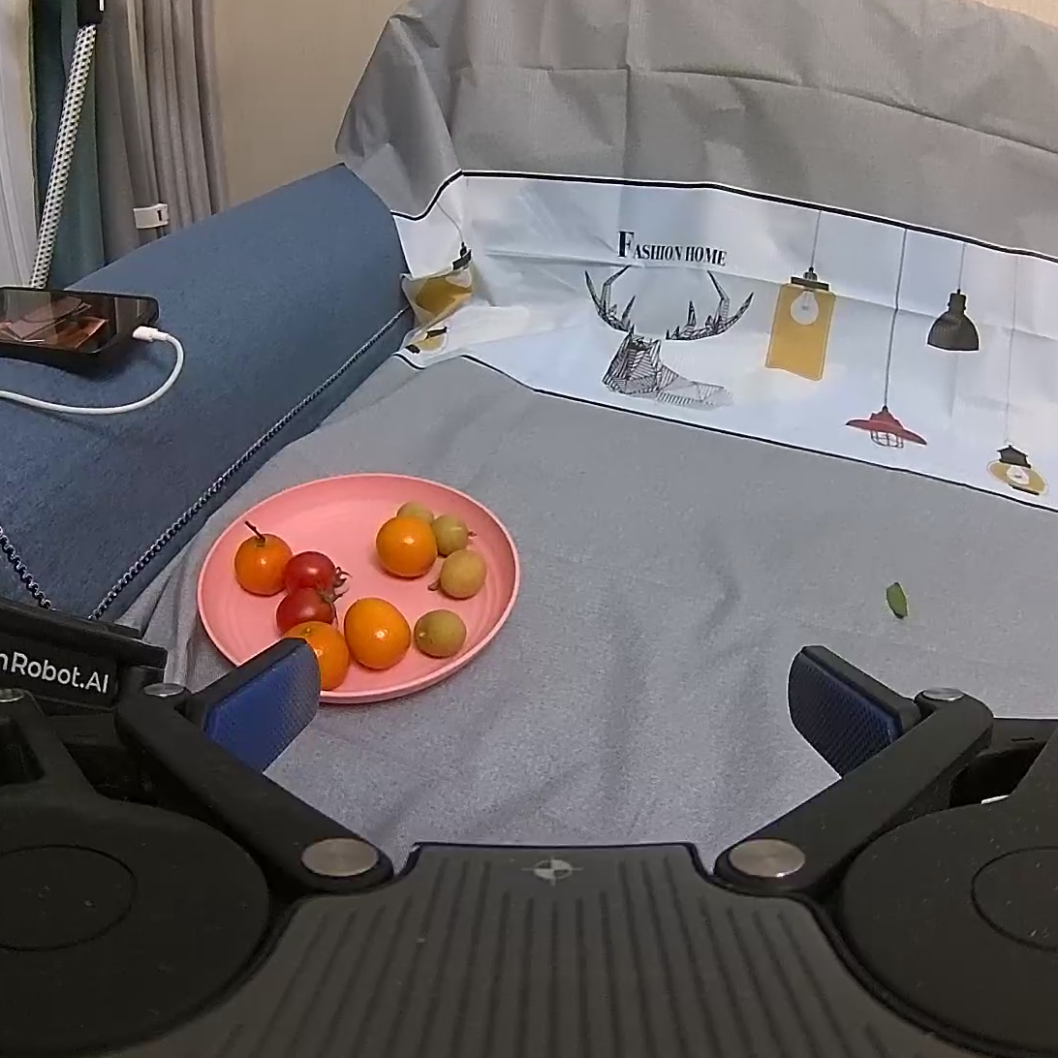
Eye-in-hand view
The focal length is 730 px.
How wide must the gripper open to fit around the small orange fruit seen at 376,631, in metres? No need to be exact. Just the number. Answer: 0.04
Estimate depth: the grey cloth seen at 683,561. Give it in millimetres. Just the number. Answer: 490
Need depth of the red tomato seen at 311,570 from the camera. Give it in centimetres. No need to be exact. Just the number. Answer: 41
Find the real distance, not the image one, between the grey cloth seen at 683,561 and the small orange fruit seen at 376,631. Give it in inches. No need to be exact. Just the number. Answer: 9
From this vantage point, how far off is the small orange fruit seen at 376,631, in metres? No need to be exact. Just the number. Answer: 0.38
